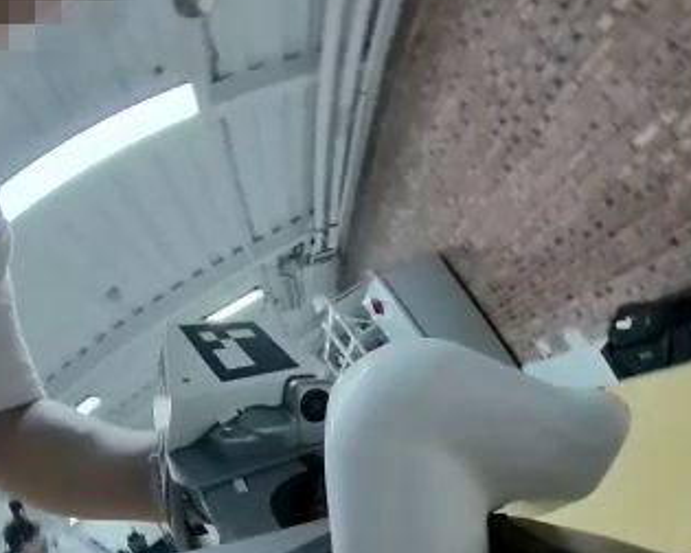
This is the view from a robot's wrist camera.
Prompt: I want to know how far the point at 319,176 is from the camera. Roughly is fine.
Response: 291 cm.

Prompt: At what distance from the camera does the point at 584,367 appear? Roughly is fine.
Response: 168 cm.

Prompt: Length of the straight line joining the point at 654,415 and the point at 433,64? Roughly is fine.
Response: 215 cm.

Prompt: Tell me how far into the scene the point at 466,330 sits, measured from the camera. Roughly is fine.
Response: 236 cm.

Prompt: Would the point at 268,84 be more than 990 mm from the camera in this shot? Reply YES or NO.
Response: YES.

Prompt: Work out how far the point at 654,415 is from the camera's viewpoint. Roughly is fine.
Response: 24 cm.

